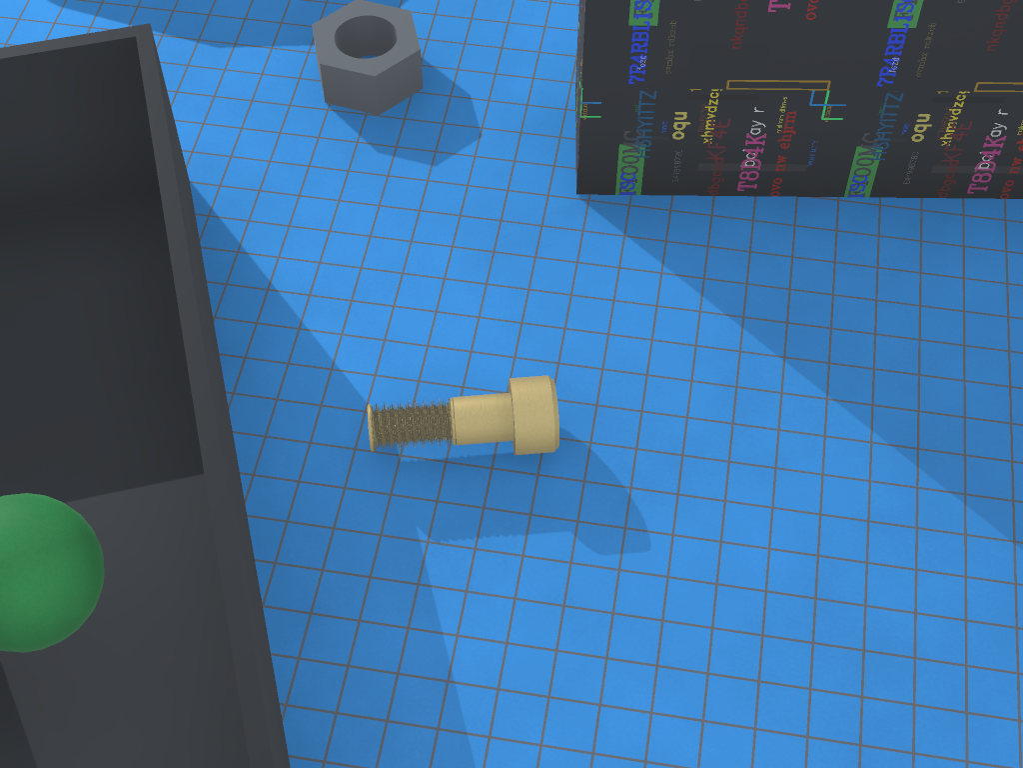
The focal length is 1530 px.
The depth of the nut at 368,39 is 0.602 m.
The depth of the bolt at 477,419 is 0.484 m.
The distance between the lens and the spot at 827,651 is 0.458 m.
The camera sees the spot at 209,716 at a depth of 0.443 m.
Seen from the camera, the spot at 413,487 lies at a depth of 0.492 m.
